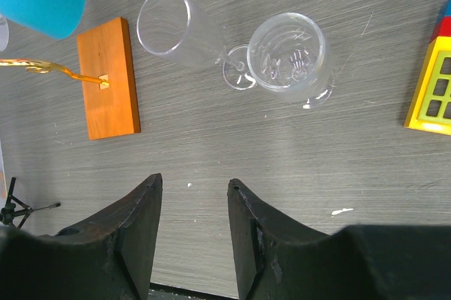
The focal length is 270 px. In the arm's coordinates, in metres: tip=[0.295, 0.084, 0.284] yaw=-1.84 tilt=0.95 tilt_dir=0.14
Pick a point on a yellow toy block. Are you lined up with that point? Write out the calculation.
Yellow toy block: pixel (435, 115)
Going straight down, the gripper lands at: (288, 155)
Gap right in the image: about 0.156 m
Gap up in the image: about 0.049 m
Image right, in the arm's axes = (cos(yaw), sin(yaw)) = (cos(-1.84), sin(-1.84)) = (-0.266, -0.964)
Image up, in the arm's axes = (-sin(yaw), cos(yaw)) = (0.964, -0.266)
Move = gap right * image right + gap up * image up = 0.156 * (-0.266, -0.964) + 0.049 * (0.964, -0.266) = (0.006, -0.163) m
New position = tip + move = (0.295, 0.084) + (0.006, -0.163) = (0.301, -0.079) m
Distance to move = sqrt(0.006^2 + (-0.163)^2) = 0.163 m
Lined up (within 0.02 m)? 0.163 >= 0.02, so no
